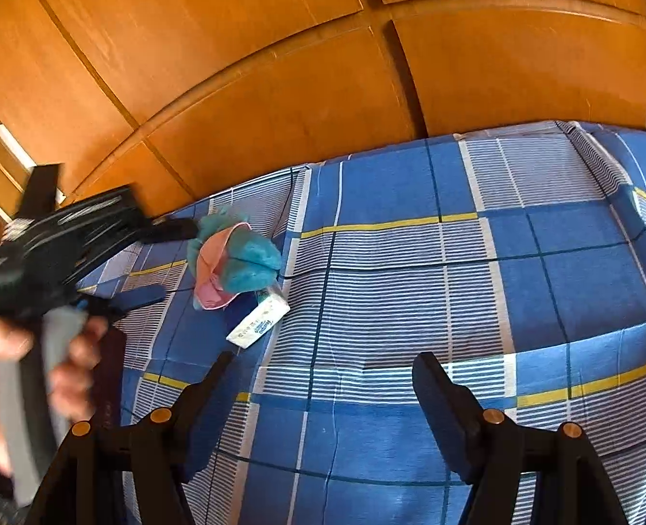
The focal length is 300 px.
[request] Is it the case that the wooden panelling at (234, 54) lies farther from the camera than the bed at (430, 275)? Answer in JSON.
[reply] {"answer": true}
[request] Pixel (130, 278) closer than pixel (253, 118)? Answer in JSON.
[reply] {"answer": false}
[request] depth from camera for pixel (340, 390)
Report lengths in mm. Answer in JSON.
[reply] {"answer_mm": 182}
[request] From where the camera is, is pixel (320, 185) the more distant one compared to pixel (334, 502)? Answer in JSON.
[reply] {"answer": true}
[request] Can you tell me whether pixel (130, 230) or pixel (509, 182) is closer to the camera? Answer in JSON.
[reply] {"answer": "pixel (130, 230)"}
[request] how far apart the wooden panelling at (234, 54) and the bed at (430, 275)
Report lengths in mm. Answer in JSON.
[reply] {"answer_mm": 318}
